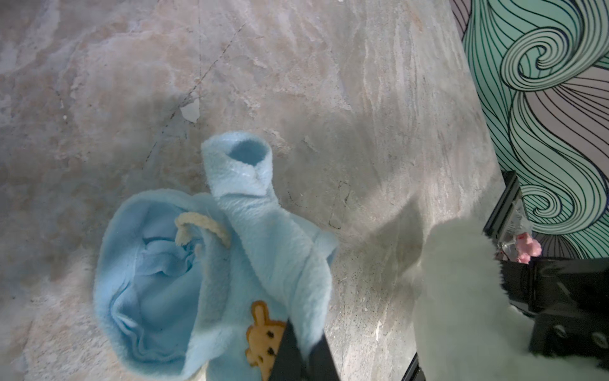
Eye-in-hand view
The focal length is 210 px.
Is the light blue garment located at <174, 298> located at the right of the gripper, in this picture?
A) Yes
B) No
B
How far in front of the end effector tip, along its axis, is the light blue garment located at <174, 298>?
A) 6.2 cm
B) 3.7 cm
B
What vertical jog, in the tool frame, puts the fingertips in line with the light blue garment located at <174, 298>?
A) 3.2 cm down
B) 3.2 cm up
A
